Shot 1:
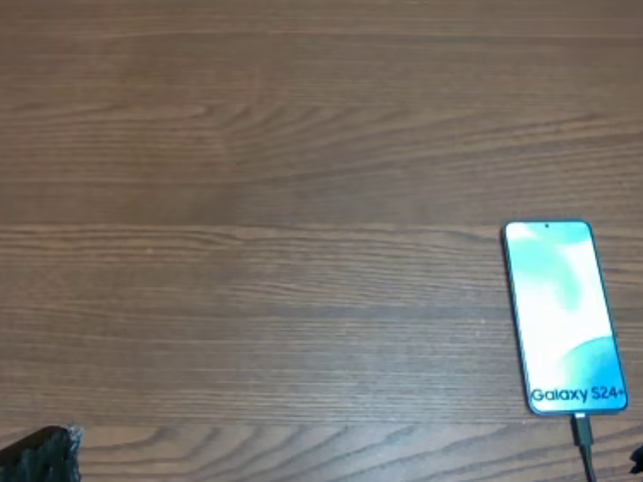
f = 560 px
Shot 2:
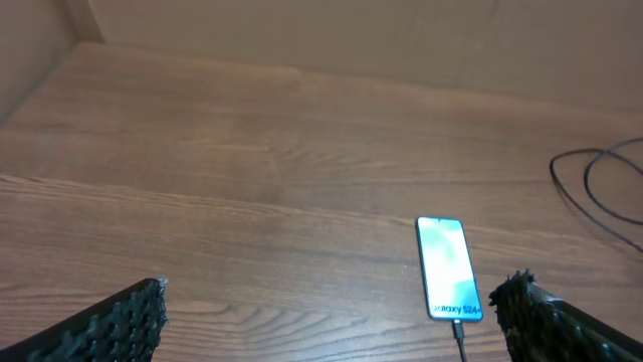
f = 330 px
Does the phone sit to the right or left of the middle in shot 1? right
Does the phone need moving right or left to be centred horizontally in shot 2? left
